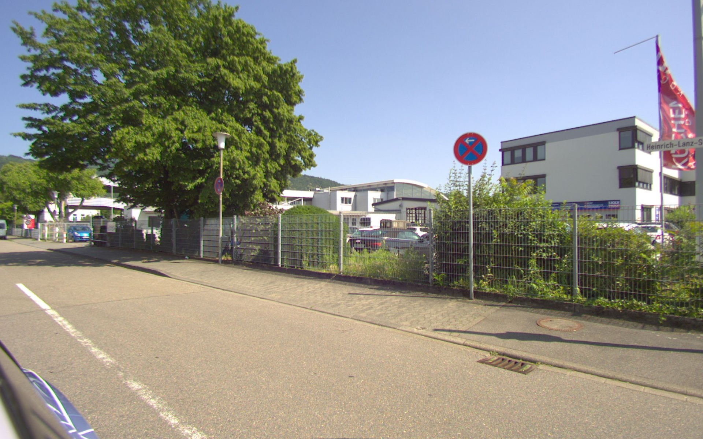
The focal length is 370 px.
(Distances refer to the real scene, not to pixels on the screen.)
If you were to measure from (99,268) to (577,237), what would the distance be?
15.1 meters

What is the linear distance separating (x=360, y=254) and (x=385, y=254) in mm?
2208

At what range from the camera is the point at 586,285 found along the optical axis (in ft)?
21.3

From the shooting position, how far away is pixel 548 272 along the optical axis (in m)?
6.06

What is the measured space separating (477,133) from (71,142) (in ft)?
49.5

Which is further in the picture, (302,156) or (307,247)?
(302,156)

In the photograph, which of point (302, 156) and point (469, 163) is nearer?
point (469, 163)

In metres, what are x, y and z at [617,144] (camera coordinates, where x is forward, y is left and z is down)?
(33.82, -25.09, -6.65)

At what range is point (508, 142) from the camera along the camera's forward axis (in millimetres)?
42164

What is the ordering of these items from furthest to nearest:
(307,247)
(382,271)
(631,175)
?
(631,175)
(307,247)
(382,271)

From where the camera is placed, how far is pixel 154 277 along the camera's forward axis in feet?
37.3

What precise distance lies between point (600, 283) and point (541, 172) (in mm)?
37456

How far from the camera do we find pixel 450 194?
850 cm

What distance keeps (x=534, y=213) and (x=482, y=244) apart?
1036 mm

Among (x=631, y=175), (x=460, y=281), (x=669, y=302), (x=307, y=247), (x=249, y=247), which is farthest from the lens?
(x=631, y=175)

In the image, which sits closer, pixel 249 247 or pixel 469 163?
pixel 469 163

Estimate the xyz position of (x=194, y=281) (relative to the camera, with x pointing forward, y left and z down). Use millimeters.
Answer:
(10145, 4213, 1704)

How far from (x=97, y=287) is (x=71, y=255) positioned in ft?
46.9

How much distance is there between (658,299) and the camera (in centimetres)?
580

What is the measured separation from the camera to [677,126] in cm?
1207

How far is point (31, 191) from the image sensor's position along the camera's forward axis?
139ft

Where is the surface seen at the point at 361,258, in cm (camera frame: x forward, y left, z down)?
(1049, -46, 112)

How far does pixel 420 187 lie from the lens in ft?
262
